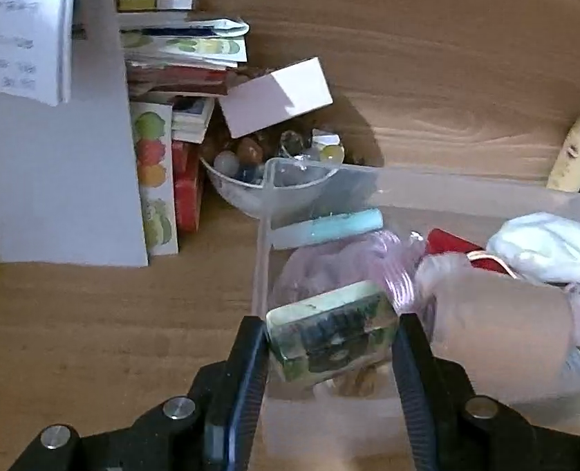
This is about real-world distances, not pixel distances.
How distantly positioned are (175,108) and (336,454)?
0.209 m

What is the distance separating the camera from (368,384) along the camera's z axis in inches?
6.90

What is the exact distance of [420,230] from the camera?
0.290 m

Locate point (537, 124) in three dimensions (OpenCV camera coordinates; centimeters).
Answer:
(25.3, -11.5, 37.4)

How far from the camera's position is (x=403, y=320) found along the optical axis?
10.9 centimetres

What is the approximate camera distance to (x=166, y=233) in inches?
10.90

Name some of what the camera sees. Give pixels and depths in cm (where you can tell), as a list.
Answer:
- bent notepad (48, 146): 21.2 cm
- clear resin block (329, 337)

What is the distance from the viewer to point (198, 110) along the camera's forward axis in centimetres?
24.1

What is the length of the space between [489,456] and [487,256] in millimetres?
185

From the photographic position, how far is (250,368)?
95 mm

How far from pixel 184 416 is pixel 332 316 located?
0.052m

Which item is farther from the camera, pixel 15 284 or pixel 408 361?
pixel 15 284

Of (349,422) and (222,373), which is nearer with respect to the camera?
(222,373)

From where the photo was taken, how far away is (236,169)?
277mm

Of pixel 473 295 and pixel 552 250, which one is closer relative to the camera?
pixel 473 295

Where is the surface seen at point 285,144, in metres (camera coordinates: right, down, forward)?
(-0.003, -0.062, 0.287)

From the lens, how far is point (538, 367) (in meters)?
0.149

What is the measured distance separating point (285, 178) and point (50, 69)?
0.524ft
